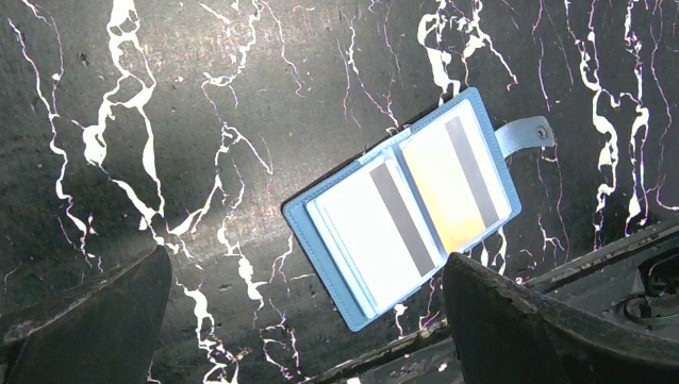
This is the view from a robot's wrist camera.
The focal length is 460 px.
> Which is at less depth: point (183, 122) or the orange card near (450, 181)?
Point (183, 122).
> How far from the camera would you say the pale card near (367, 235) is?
Around 298 millimetres.
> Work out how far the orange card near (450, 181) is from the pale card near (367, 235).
Around 69 millimetres.
